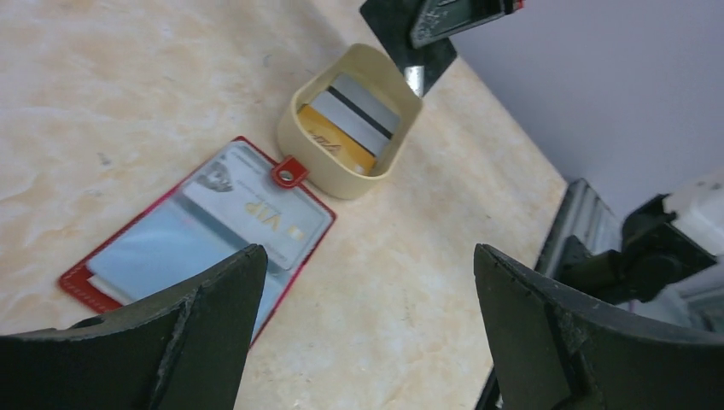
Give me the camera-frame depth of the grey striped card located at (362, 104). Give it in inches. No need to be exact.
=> roughly 16 inches
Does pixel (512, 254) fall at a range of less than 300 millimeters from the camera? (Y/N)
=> N
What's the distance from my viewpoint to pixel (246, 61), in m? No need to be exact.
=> roughly 0.35 meters
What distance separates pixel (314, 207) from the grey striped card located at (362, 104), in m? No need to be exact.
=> roughly 0.17 meters
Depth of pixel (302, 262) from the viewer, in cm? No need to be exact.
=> roughly 28 centimeters
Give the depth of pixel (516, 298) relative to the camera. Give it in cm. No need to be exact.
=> roughly 10 centimeters
